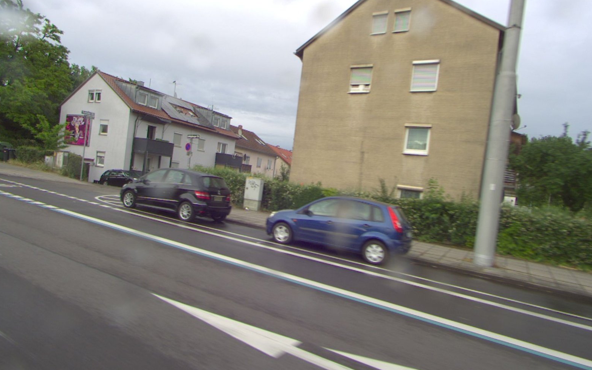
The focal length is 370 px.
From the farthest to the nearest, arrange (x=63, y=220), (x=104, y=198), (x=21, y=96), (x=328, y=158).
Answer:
(x=21, y=96) → (x=328, y=158) → (x=104, y=198) → (x=63, y=220)

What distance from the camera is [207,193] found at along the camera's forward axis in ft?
38.2

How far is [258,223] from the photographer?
13.2m

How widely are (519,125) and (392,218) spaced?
17.9 m

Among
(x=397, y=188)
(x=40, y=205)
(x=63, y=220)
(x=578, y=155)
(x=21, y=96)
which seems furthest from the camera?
(x=21, y=96)

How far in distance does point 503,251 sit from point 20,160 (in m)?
30.0

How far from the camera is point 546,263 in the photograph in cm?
1186

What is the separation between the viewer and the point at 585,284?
965 cm

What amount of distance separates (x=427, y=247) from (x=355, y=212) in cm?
412

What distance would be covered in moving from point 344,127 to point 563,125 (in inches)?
340

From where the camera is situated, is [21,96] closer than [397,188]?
No

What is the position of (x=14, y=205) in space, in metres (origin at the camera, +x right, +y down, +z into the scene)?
(-7.98, 0.54, 10.13)

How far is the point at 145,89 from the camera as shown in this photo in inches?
1311

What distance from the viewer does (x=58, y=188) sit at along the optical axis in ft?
53.6

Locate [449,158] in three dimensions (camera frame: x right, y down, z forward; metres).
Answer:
(6.45, -1.07, 16.11)

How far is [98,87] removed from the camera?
106 feet

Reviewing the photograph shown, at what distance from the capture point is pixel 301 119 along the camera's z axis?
65.2 feet

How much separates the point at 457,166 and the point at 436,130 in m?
1.71

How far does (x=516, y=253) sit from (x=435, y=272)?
4741mm

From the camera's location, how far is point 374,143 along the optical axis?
58.4 ft

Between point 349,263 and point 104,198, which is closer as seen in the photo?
point 349,263

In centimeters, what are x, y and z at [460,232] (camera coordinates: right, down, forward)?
(562, 157, 1316)

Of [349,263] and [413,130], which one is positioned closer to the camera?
[349,263]
